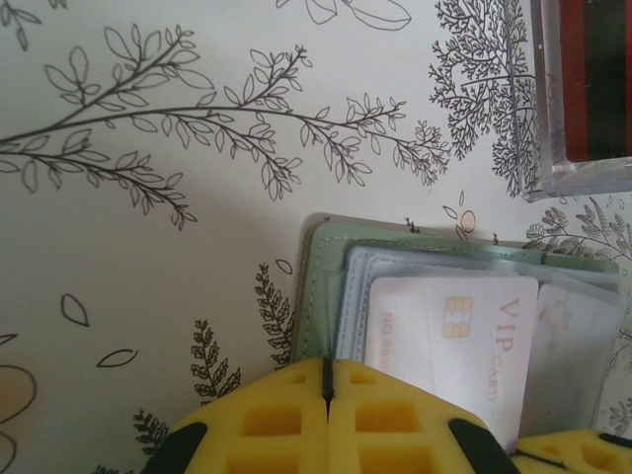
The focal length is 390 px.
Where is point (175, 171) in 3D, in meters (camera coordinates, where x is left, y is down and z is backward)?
(0.029, -0.013, -0.076)

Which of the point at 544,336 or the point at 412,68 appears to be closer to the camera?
the point at 412,68

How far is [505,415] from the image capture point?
0.375 feet

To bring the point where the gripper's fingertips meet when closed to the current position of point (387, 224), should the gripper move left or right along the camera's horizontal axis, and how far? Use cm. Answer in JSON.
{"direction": "right", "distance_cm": 1.7}

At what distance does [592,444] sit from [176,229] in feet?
0.465

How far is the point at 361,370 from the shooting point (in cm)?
8.2

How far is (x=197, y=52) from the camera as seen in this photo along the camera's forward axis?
76mm

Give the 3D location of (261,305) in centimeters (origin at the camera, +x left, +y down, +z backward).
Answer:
(1.3, 1.6, -8.9)

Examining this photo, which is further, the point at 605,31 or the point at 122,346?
the point at 605,31

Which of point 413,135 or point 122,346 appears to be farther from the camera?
point 413,135

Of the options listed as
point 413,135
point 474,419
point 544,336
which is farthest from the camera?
point 544,336

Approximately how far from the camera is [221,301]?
0.084m

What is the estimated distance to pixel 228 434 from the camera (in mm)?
61

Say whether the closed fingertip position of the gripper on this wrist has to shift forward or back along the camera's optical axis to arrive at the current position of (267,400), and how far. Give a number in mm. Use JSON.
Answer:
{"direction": "back", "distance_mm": 23}

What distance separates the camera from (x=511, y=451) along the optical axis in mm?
118

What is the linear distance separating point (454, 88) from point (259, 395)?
102 mm

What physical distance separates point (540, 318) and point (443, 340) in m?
0.047

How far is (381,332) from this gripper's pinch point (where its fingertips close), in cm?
1.8

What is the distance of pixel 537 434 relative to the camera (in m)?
0.137

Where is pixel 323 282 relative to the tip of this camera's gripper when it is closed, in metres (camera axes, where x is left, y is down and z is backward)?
(0.001, -0.023, -0.002)

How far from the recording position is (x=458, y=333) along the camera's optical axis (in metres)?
0.104

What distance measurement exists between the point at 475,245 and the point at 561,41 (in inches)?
3.26

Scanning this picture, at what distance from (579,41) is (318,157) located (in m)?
0.116

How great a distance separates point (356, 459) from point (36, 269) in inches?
2.40

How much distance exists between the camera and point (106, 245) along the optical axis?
0.233ft

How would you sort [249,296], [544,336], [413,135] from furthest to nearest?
1. [544,336]
2. [413,135]
3. [249,296]

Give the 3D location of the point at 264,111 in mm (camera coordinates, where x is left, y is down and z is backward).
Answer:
(12, -28, -85)
